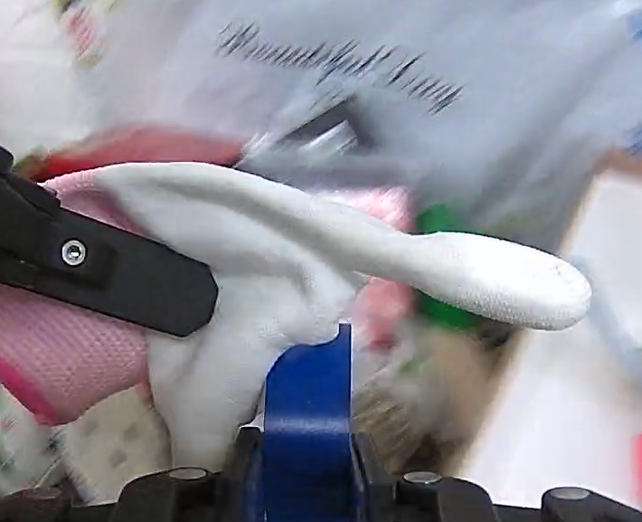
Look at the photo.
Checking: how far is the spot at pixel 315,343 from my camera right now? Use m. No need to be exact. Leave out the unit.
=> 0.15
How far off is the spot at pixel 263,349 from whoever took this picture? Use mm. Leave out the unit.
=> 145
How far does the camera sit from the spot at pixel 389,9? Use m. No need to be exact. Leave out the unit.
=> 0.39
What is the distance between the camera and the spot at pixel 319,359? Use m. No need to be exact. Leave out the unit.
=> 0.14
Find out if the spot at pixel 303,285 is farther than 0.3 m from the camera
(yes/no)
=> no
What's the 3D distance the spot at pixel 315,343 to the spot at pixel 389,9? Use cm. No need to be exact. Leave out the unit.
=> 30
